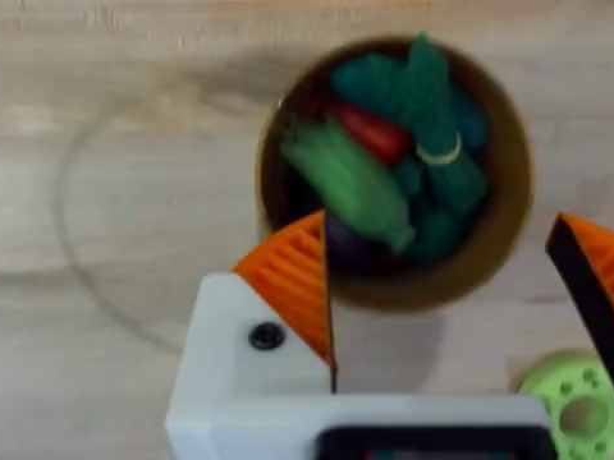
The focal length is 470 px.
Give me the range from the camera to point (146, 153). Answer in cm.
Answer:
32.9
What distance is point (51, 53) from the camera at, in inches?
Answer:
12.9
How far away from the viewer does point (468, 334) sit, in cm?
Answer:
33.6
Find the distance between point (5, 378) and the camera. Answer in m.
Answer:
0.333
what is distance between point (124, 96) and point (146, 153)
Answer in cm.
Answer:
4.2
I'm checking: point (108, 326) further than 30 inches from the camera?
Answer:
no
